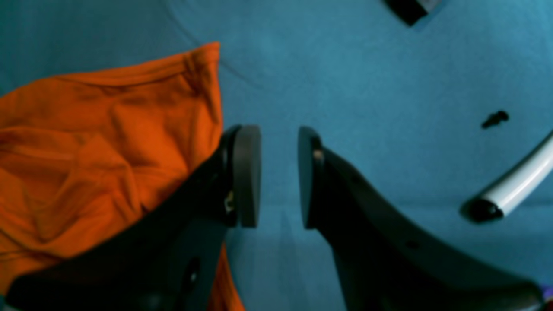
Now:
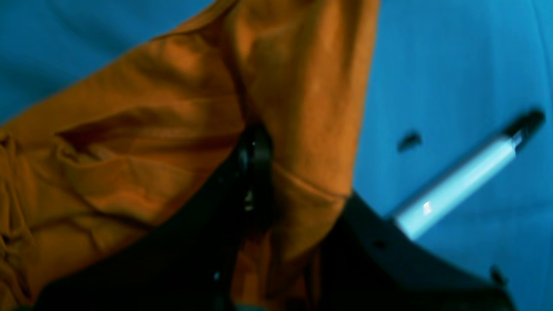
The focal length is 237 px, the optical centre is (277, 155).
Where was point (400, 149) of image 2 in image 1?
[484, 127]
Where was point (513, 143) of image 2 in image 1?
out of view
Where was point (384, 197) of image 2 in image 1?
[466, 174]
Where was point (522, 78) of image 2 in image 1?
out of view
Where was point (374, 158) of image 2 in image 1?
[455, 135]
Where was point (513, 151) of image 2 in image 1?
out of view
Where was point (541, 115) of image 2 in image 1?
out of view
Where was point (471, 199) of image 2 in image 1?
out of view
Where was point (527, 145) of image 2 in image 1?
out of view
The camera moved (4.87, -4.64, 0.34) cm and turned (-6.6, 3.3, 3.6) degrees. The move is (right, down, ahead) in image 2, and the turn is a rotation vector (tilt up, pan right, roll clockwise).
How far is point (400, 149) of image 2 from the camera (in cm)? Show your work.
Match in image 1: (484, 127)
Lens distortion: small
Without the rotation = (484, 127) rotated by (6.6, -3.3, -3.6) degrees = (463, 88)
Parallax in x = 463 - 400 = 63 px
Pixels from centre = 463 - 277 = 186 px
Depth = (focal length * move right - pixels from centre * move ahead) / parallax = (237 * 4.87 - 186 * 0.34) / 63 = (1154.19 - 63.24) / 63 = 1090.95 / 63 = 17.3 cm
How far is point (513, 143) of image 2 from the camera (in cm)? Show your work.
Match in image 1: out of view, so can't triangulate
Depth by eye: about 17.6 cm
